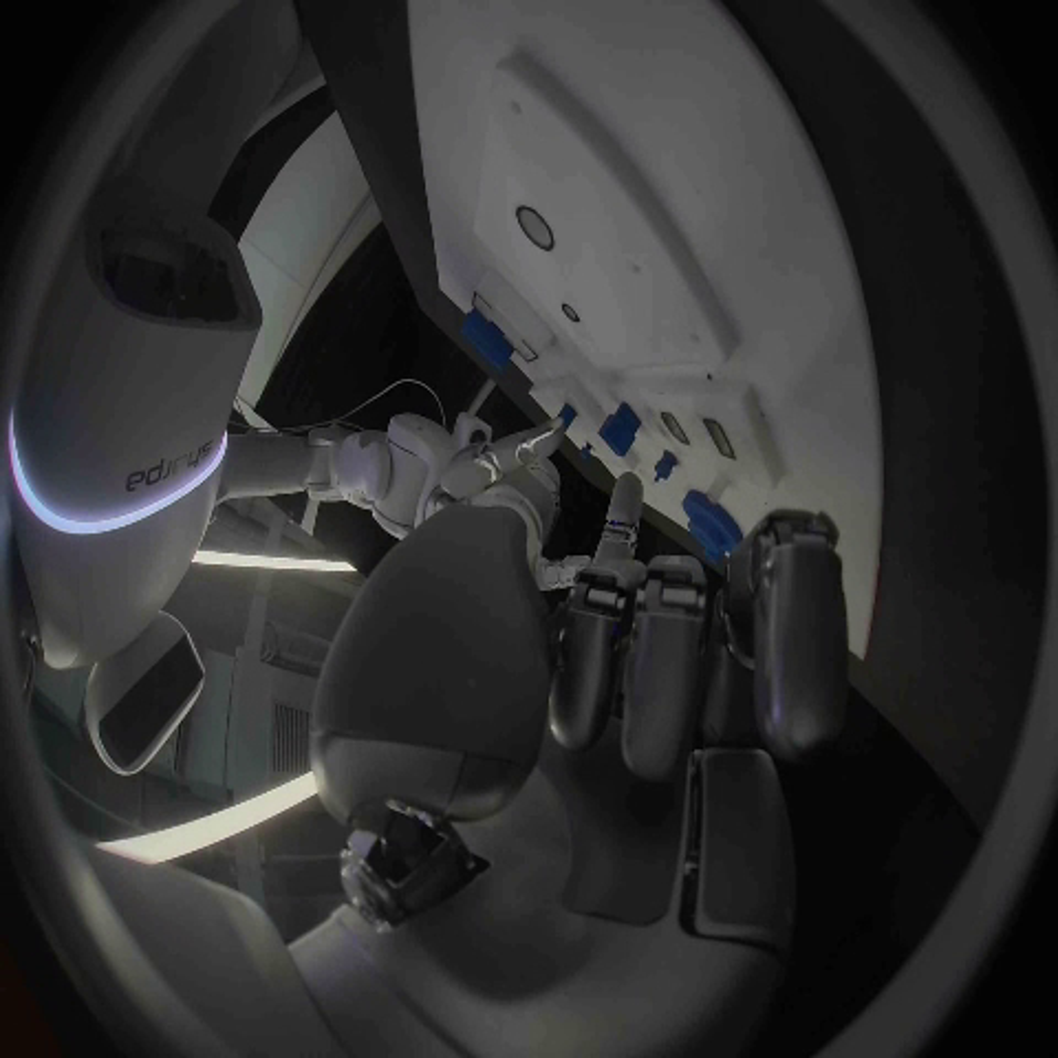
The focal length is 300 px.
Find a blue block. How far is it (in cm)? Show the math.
Position in the image: (479, 331)
Opposite edges: (466, 318), (508, 360)
Span in pixels = √((508 − 466)² + (360 − 318)²) = 59 px
True span ≈ 5.7 cm
Distance = focal length × true span / span in pixels = 300 × 5.7 / 59 = 29.0 cm
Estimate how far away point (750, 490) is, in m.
0.160
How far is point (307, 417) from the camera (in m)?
1.224
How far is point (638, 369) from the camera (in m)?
0.170
